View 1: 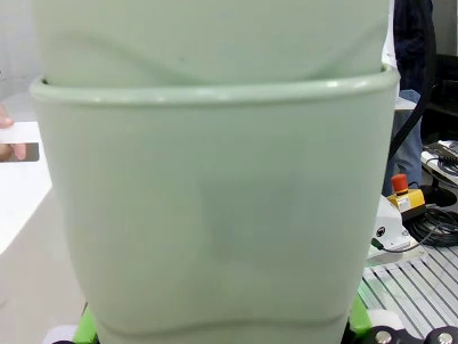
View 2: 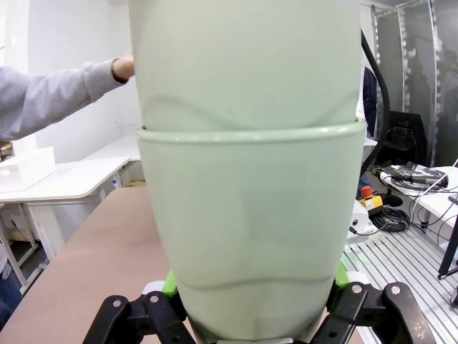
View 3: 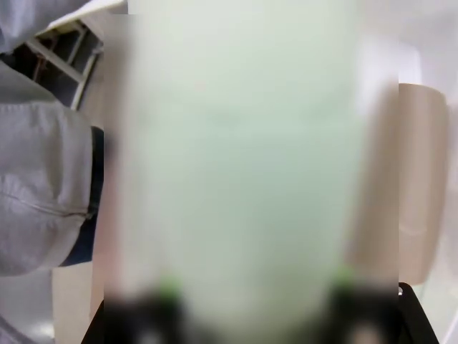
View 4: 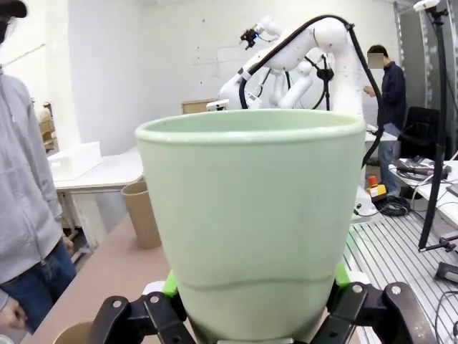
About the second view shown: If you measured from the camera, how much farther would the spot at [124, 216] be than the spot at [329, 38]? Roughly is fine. approx. 66 centimetres
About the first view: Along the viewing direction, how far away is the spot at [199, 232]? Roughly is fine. approx. 7 centimetres
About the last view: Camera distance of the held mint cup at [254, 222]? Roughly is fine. approx. 6 centimetres
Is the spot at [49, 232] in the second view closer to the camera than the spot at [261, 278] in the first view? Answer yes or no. no
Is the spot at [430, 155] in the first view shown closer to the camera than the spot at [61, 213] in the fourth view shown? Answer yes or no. no
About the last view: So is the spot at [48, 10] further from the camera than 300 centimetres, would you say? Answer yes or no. no
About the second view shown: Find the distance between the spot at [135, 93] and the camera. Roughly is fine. approx. 317 centimetres
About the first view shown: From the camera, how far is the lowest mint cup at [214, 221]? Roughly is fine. approx. 7 centimetres
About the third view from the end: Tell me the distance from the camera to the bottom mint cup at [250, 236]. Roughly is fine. approx. 7 centimetres
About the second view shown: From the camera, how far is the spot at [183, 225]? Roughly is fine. approx. 7 centimetres
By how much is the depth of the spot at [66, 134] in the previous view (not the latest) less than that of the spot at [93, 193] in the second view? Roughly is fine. 73 centimetres
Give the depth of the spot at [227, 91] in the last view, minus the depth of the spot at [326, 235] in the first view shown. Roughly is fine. 81 centimetres
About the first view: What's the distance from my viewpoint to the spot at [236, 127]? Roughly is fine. approx. 6 centimetres
